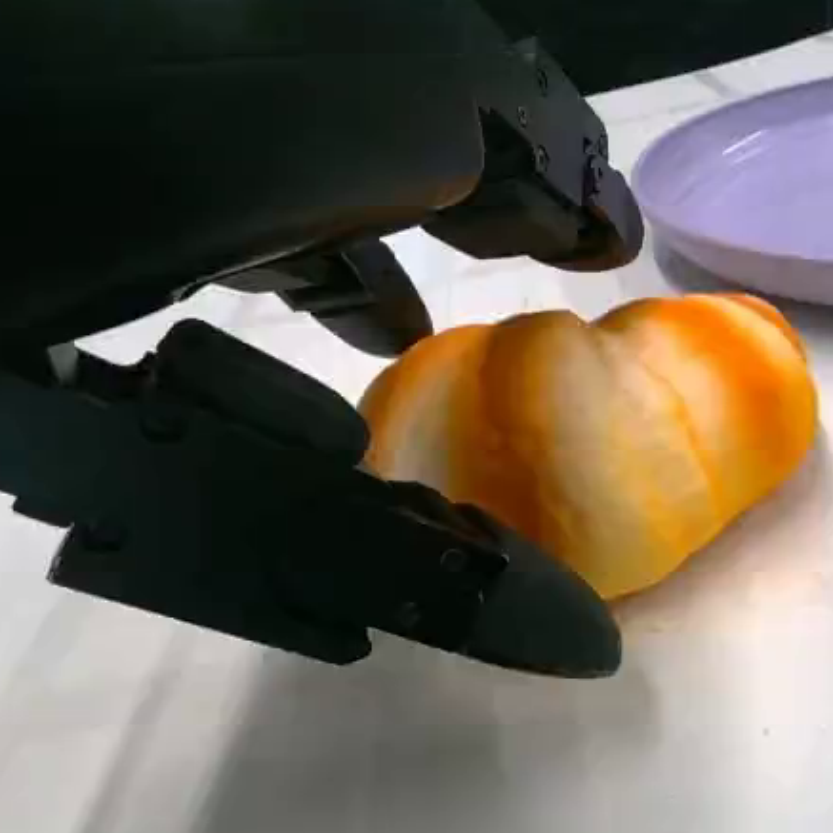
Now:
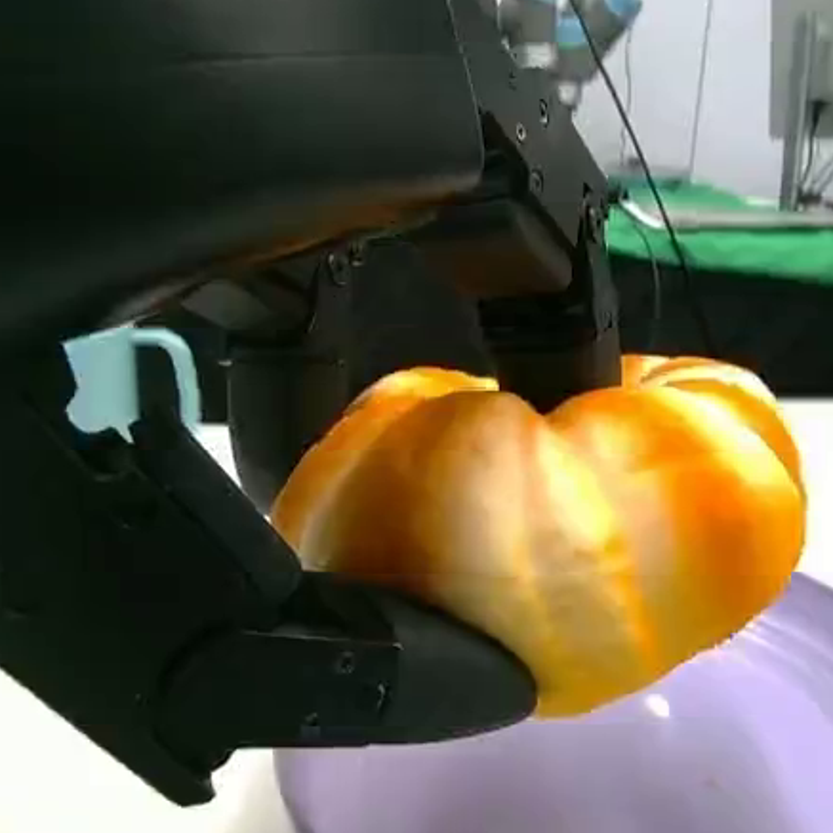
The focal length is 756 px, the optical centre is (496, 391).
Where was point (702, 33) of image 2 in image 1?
out of view
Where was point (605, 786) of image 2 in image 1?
out of view
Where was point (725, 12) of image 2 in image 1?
out of view
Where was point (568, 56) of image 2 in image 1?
out of view
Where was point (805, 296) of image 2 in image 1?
out of view
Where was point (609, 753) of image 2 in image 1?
out of view
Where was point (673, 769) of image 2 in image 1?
out of view
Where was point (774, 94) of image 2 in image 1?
out of view
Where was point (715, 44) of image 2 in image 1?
out of view
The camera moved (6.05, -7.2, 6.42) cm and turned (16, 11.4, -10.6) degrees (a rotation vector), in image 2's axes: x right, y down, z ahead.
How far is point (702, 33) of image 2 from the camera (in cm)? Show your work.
Same point in image 1: out of view, so can't triangulate
Estimated depth: about 190.2 cm
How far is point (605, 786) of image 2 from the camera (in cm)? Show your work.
Same point in image 1: out of view, so can't triangulate
Estimated depth: about 21.8 cm
